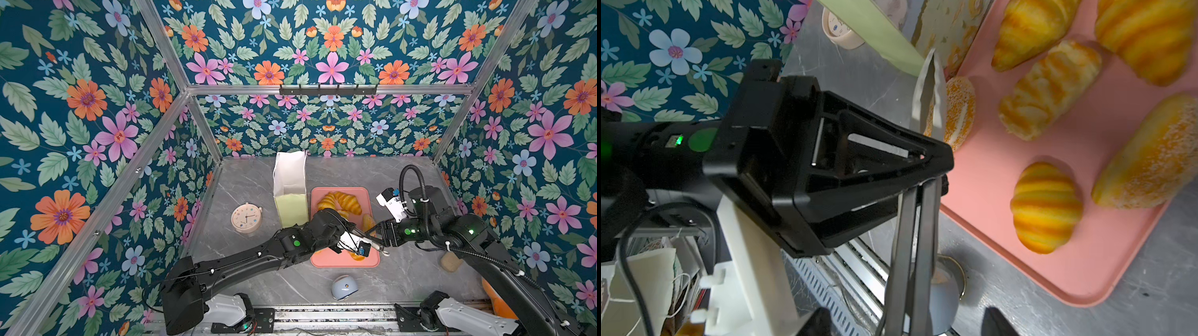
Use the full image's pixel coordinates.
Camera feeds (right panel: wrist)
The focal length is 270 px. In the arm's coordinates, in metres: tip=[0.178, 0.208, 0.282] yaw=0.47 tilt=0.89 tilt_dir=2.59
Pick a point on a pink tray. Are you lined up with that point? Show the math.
Pink tray: pixel (1102, 264)
Going straight down, the gripper lands at: (928, 308)
Offset right in the picture ≈ 0.073 m
Offset up in the picture ≈ 0.003 m
Picture right, in the arm's axes = (cos(yaw), sin(yaw)) = (cos(0.47), sin(0.47)) = (0.892, 0.453)
Picture up, in the arm's axes = (-sin(yaw), cos(yaw)) = (-0.453, 0.892)
Move = offset right × picture right + offset up × picture up = 0.073 × (0.892, 0.453) + 0.003 × (-0.453, 0.892) = (0.064, 0.036) m
Target = tip + move = (0.178, 0.208) + (0.064, 0.036) = (0.242, 0.244) m
Length of the move = √(0.064² + 0.036²) = 0.073 m
Lined up (within 0.02 m)? 0.073 ≥ 0.02, so no
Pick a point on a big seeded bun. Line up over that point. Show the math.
Big seeded bun: pixel (1156, 153)
Going straight down, the gripper lands at: (928, 308)
Offset right in the picture ≈ 0.120 m
Offset up in the picture ≈ 0.090 m
Picture right, in the arm's axes = (cos(yaw), sin(yaw)) = (cos(0.47), sin(0.47)) = (0.892, 0.453)
Picture up, in the arm's axes = (-sin(yaw), cos(yaw)) = (-0.453, 0.892)
Move = offset right × picture right + offset up × picture up = 0.120 × (0.892, 0.453) + 0.090 × (-0.453, 0.892) = (0.066, 0.135) m
Target = tip + move = (0.178, 0.208) + (0.066, 0.135) = (0.244, 0.343) m
Length of the move = √(0.066² + 0.135²) = 0.150 m
Lined up to begin with (within 0.02 m)? 0.150 ≥ 0.02, so no
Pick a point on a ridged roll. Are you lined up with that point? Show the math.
Ridged roll: pixel (1045, 206)
Going straight down, the gripper lands at: (928, 308)
Offset right in the picture ≈ 0.032 m
Offset up in the picture ≈ 0.057 m
Picture right, in the arm's axes = (cos(yaw), sin(yaw)) = (cos(0.47), sin(0.47)) = (0.892, 0.453)
Picture up, in the arm's axes = (-sin(yaw), cos(yaw)) = (-0.453, 0.892)
Move = offset right × picture right + offset up × picture up = 0.032 × (0.892, 0.453) + 0.057 × (-0.453, 0.892) = (0.003, 0.065) m
Target = tip + move = (0.178, 0.208) + (0.003, 0.065) = (0.181, 0.273) m
Length of the move = √(0.003² + 0.065²) = 0.065 m
Lined up (within 0.02 m)? 0.065 ≥ 0.02, so no
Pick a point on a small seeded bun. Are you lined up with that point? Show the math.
Small seeded bun: pixel (958, 112)
Going straight down, the gripper lands at: (928, 308)
Offset right in the picture ≈ -0.052 m (measured in the arm's xy plane; from this camera angle, the point appears right of the landing spot)
Offset up in the picture ≈ 0.176 m
Picture right, in the arm's axes = (cos(yaw), sin(yaw)) = (cos(0.47), sin(0.47)) = (0.892, 0.453)
Picture up, in the arm's axes = (-sin(yaw), cos(yaw)) = (-0.453, 0.892)
Move = offset right × picture right + offset up × picture up = -0.052 × (0.892, 0.453) + 0.176 × (-0.453, 0.892) = (-0.126, 0.133) m
Target = tip + move = (0.178, 0.208) + (-0.126, 0.133) = (0.052, 0.341) m
Length of the move = √((-0.126)² + 0.133²) = 0.183 m
Lined up (within 0.02 m)? 0.183 ≥ 0.02, so no
